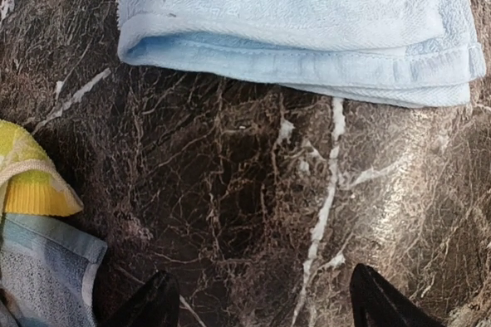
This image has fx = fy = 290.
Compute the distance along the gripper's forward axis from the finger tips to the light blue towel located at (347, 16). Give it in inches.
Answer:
about 2.6 inches
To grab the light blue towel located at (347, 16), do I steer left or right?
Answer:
right
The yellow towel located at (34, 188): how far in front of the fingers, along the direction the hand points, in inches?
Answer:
about 1.9 inches
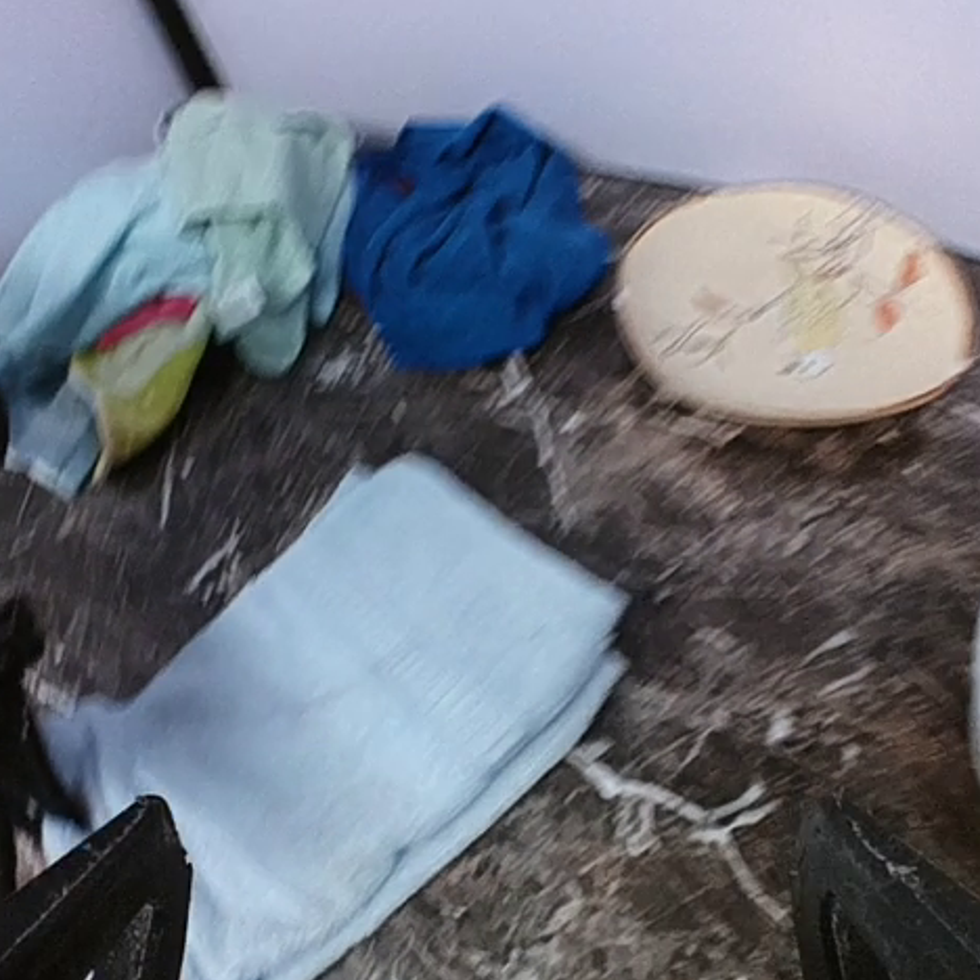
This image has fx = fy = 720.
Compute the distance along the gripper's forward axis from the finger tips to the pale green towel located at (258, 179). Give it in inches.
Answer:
about 15.7 inches
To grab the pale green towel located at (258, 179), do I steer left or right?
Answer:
left
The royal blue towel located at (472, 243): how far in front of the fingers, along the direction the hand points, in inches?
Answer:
about 14.3 inches
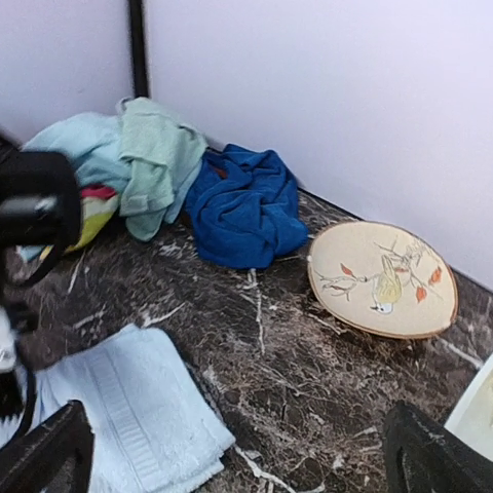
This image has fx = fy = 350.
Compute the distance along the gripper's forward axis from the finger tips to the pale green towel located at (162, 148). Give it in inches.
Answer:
about 16.3 inches
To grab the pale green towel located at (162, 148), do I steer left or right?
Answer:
left
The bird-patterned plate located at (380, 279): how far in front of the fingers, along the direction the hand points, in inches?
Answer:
about 11.4 inches
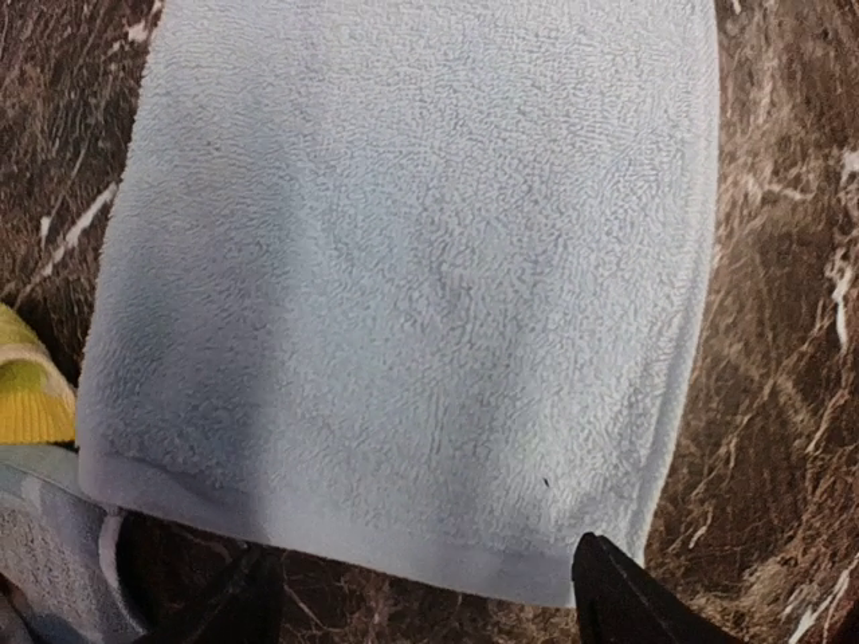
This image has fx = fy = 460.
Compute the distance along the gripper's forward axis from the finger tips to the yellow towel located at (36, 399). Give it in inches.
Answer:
about 1.7 inches
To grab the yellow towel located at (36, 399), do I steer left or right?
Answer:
left
